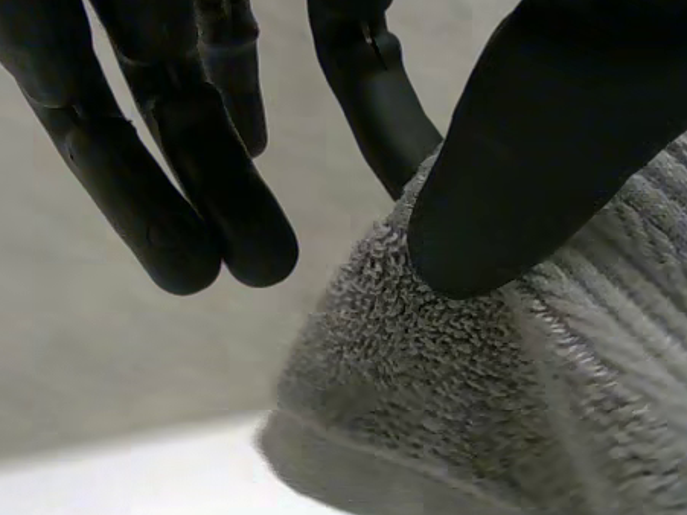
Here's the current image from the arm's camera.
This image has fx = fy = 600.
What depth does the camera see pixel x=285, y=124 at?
572 millimetres
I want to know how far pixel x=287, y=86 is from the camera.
569 millimetres
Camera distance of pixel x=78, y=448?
520 millimetres
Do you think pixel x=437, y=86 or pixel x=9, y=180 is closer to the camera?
pixel x=9, y=180
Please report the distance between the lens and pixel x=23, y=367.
497 millimetres
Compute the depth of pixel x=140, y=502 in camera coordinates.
444 millimetres
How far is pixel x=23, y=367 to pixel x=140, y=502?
160 millimetres
